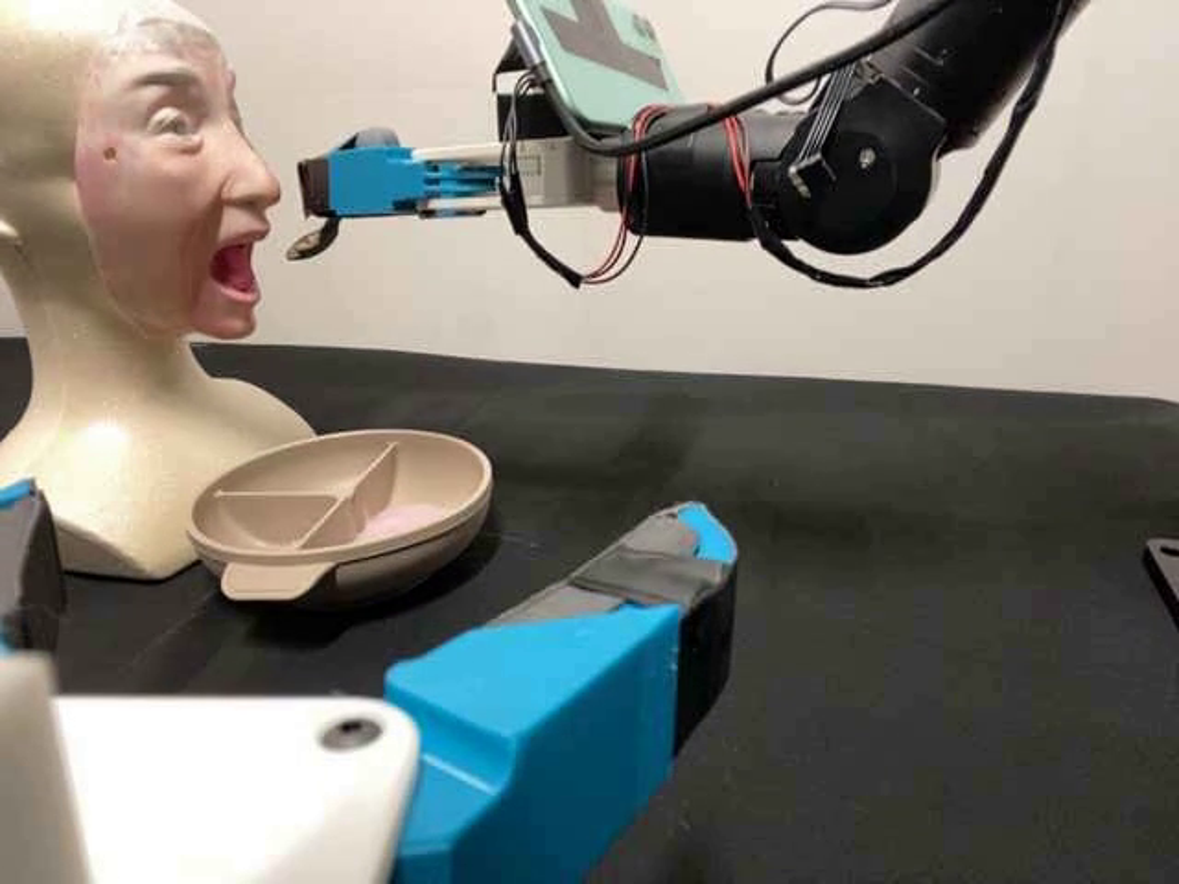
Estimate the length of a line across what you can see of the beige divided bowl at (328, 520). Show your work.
Actual size ~ 16.2 cm
Edges: (192, 518), (485, 518)
Size in the image = 485 - 192 = 293 px
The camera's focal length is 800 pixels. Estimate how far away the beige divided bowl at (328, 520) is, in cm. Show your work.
Depth = focal length * actual size / size in the image = 800 * 16.2 / 293 = 44.2 cm
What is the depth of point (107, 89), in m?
0.409
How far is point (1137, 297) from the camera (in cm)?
61.0
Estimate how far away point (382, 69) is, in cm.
73.1
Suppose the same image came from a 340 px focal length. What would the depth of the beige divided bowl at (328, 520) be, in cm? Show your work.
Depth = focal length * actual size / size in the image = 340 * 16.2 / 293 = 18.8 cm
